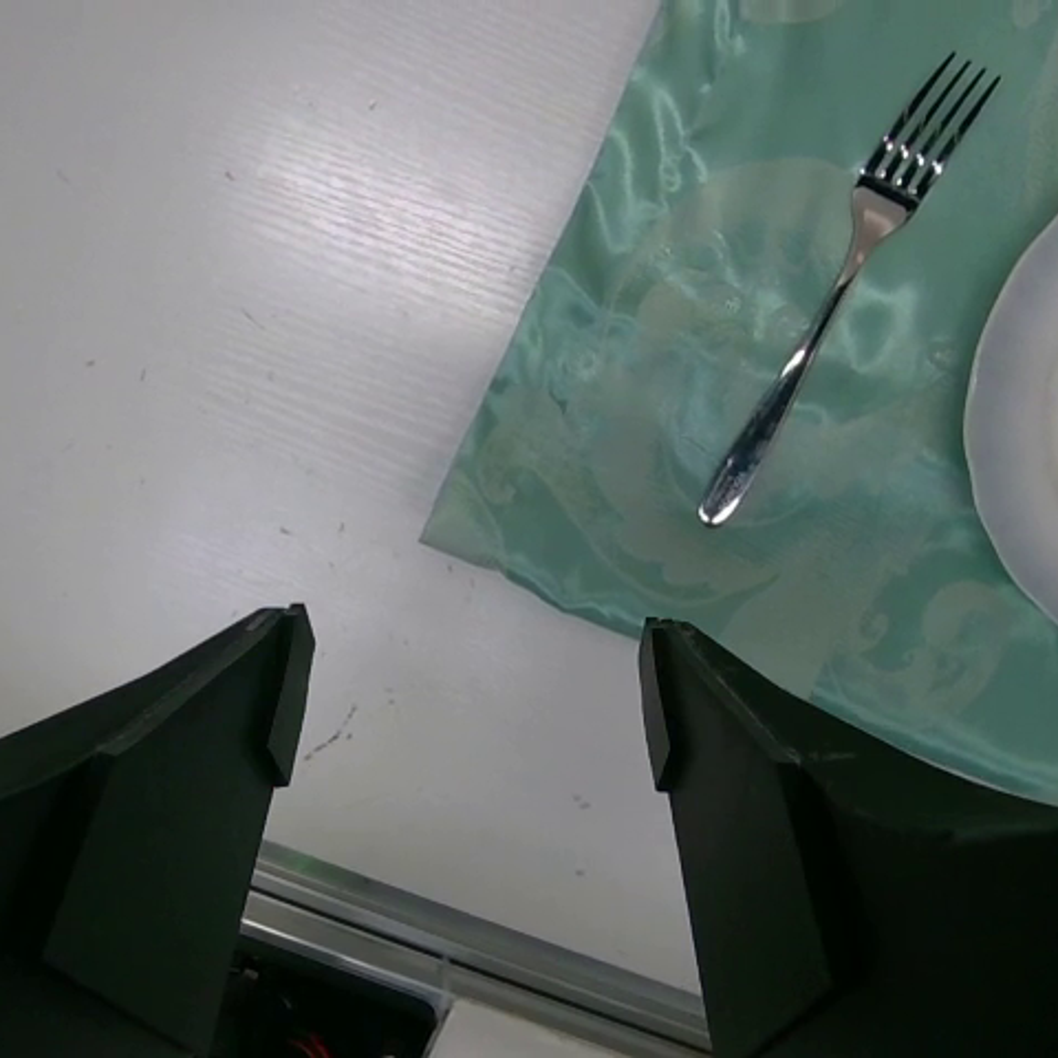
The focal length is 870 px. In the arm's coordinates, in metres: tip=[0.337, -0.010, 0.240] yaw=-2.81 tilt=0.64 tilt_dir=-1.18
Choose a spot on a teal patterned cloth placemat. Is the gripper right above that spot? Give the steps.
Teal patterned cloth placemat: at (854, 583)
Spot straight below the gripper: (519, 451)
Gap right in the image: about 0.143 m
Gap up in the image: about -0.055 m
Image right, in the arm's axes = (cos(yaw), sin(yaw)) = (cos(-2.81), sin(-2.81)) = (-0.946, -0.326)
Image up, in the arm's axes = (-sin(yaw), cos(yaw)) = (0.326, -0.946)
Move = gap right * image right + gap up * image up = 0.143 * (-0.946, -0.326) + (-0.055) * (0.326, -0.946) = (-0.153, 0.005) m
Goal = tip + move = (0.337, -0.010) + (-0.153, 0.005) = (0.184, -0.005) m
Distance to move = sqrt((-0.153)^2 + 0.005^2) = 0.153 m
Lined up (within 0.02 m)? 0.153 >= 0.02, so no
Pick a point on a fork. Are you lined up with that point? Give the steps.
Fork: at (909, 159)
Spot straight below the gripper: (519, 451)
Gap right in the image: about 0.147 m
Gap up in the image: about 0.113 m
Image right, in the arm's axes = (cos(yaw), sin(yaw)) = (cos(-2.81), sin(-2.81)) = (-0.946, -0.326)
Image up, in the arm's axes = (-sin(yaw), cos(yaw)) = (0.326, -0.946)
Move = gap right * image right + gap up * image up = 0.147 * (-0.946, -0.326) + 0.113 * (0.326, -0.946) = (-0.102, -0.155) m
Goal = tip + move = (0.337, -0.010) + (-0.102, -0.155) = (0.235, -0.165) m
Distance to move = sqrt((-0.102)^2 + (-0.155)^2) = 0.186 m
Lined up (within 0.02 m)? 0.186 >= 0.02, so no
